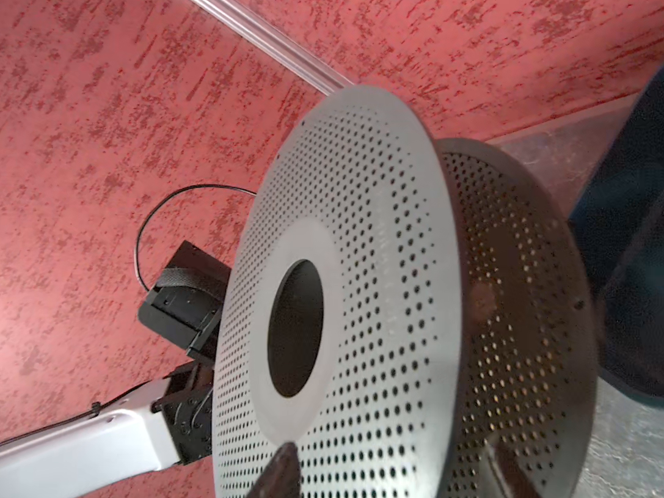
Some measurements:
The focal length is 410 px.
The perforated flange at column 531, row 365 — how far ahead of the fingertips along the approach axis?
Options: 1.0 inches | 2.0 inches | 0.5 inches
2.0 inches
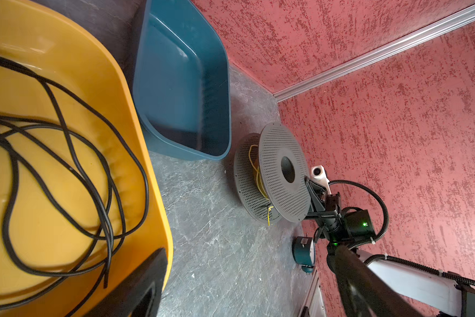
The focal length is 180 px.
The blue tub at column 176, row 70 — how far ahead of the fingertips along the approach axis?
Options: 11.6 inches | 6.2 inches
11.6 inches
